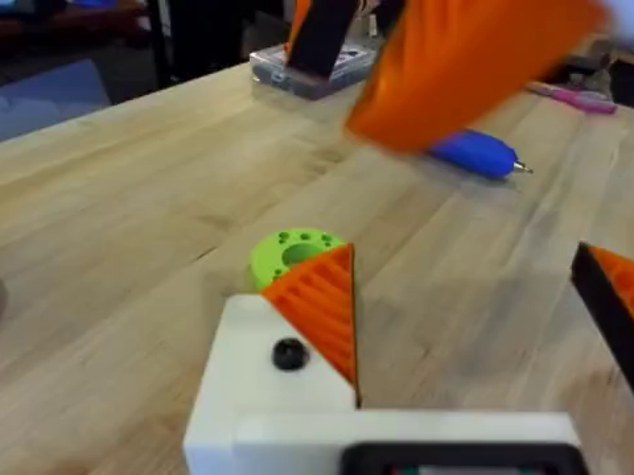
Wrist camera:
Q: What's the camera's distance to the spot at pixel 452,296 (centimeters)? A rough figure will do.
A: 41
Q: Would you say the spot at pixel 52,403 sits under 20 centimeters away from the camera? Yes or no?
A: No
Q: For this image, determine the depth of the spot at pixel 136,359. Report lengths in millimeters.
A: 343
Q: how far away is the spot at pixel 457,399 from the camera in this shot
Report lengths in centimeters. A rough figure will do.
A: 33
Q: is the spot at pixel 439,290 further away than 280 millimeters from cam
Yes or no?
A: Yes
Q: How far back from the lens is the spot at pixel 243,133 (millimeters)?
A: 629
